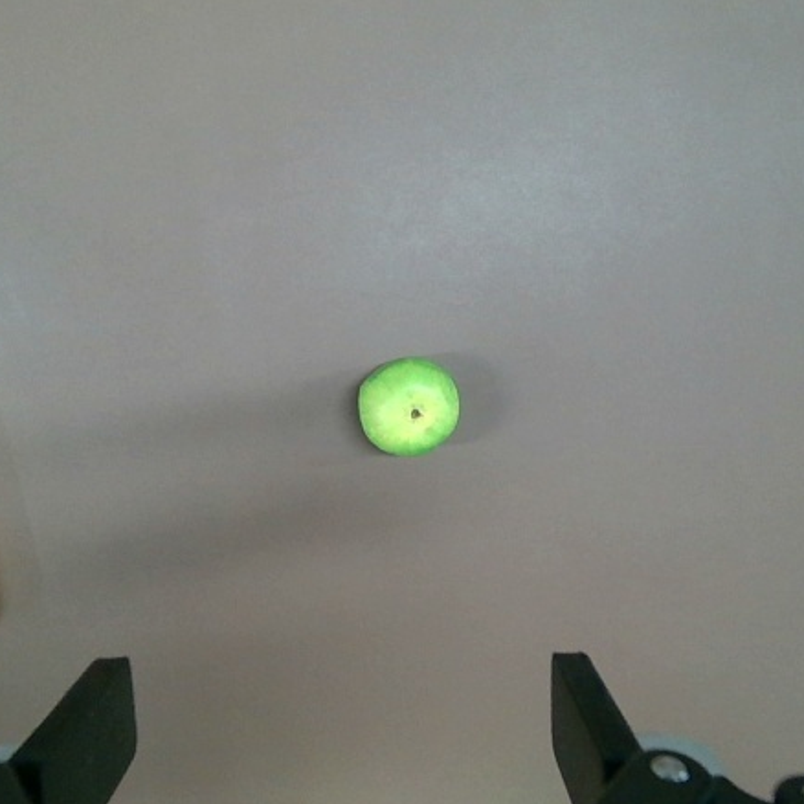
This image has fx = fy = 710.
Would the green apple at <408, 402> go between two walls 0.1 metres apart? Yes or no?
Yes
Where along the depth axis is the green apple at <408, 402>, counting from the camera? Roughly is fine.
0.53 metres from the camera.
